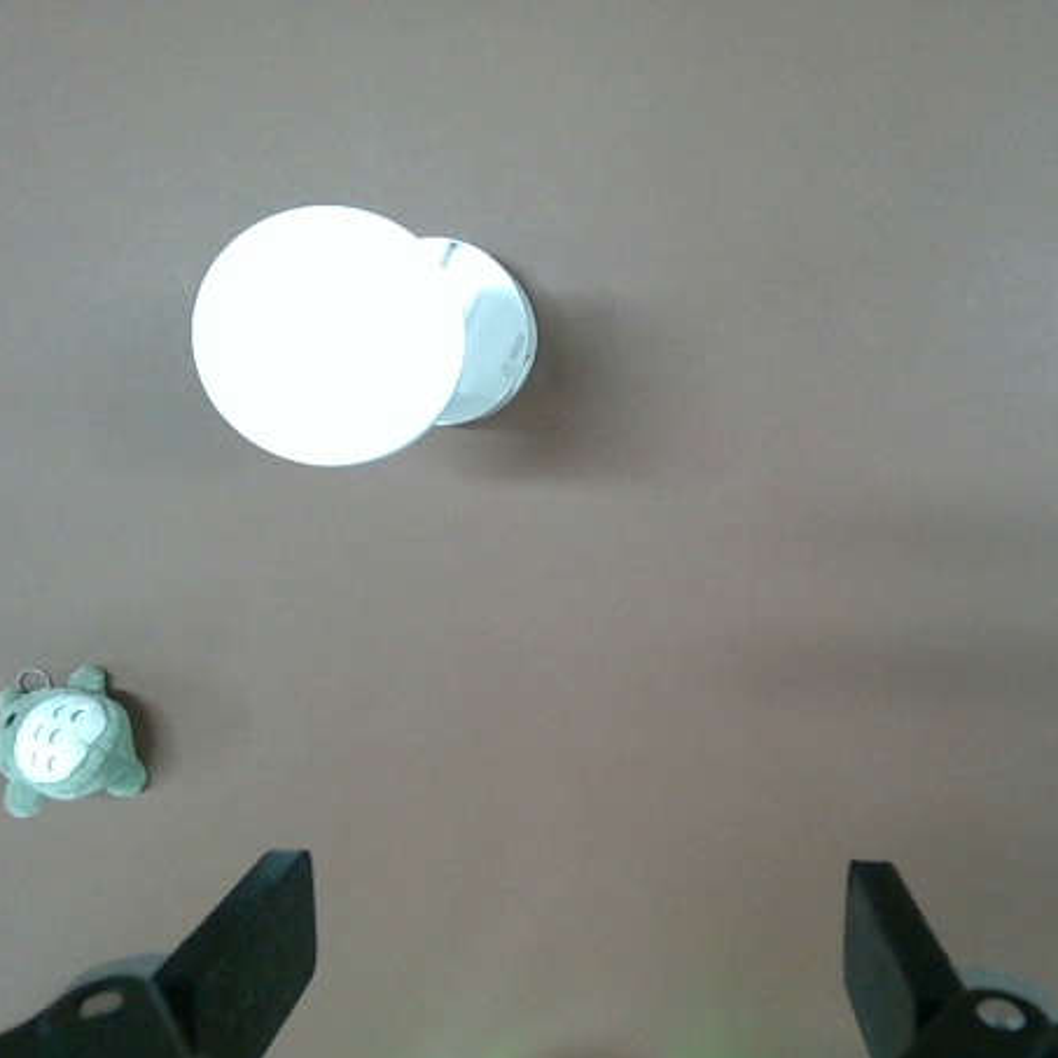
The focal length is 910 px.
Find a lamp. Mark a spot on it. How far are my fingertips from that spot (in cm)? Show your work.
Where the fingertips would meet: pixel (581, 912), depth ≈ 16.4 cm
Lamp: pixel (346, 332), depth ≈ 39.5 cm
Ahead = object depth - fingertip depth = 39.5 - 16.4 = 23.1 cm
Right of the fingertips ≈ -11.7 cm
Down from the fingertips ≈ -16.6 cm
Distance = sqrt(ahead^2 + right^2 + down^2) = sqrt(23.1^2 + (-11.7)^2 + (-16.6)^2) = 30.8 cm
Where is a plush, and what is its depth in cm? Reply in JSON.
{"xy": [61, 736], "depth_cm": 61.9}
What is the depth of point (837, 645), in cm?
64.3
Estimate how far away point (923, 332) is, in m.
0.602
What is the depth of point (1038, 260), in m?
0.590
